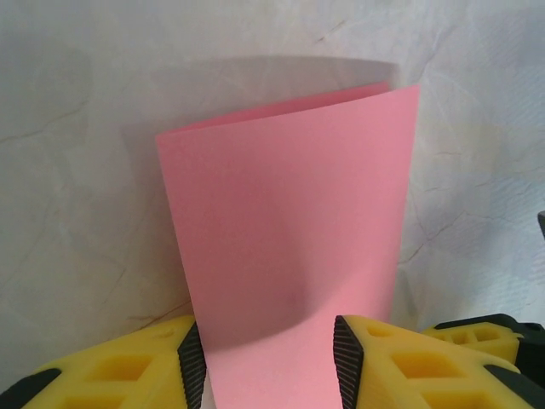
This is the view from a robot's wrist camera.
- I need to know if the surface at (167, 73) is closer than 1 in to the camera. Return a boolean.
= false
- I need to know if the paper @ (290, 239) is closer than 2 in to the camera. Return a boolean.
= false
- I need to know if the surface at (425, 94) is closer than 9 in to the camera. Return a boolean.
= true
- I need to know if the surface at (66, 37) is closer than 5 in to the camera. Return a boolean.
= true
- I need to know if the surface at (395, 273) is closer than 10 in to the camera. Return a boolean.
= true
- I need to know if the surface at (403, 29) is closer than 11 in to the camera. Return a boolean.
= true
